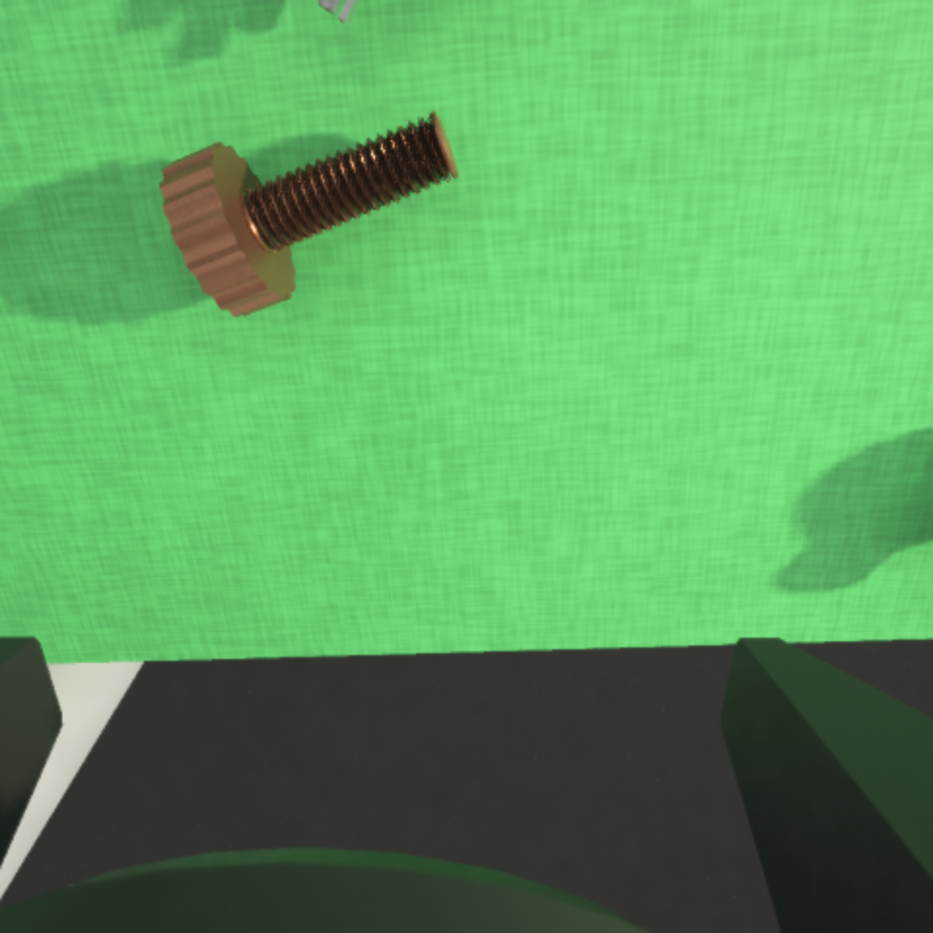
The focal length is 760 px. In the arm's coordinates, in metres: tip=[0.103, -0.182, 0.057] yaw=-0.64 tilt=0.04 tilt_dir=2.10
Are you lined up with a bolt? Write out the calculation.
Bolt: pixel (288, 210)
Where the gripper would land: (435, 403)
Gap right in the picture ≈ -0.032 m
Gap up in the picture ≈ 0.056 m
Picture right, in the arm's axes = (cos(yaw), sin(yaw)) = (cos(-0.64), sin(-0.64)) = (0.802, -0.597)
Picture up, in the arm's axes = (-sin(yaw), cos(yaw)) = (0.597, 0.802)
Move = gap right × picture right + gap up × picture up = -0.032 × (0.802, -0.597) + 0.056 × (0.597, 0.802) = (0.008, 0.064) m
Target = tip + move = (0.103, -0.182) + (0.008, 0.064) = (0.111, -0.118) m
Length of the move = √(0.008² + 0.064²) = 0.064 m
Lined up (within 0.02 m)? 0.064 ≥ 0.02, so no
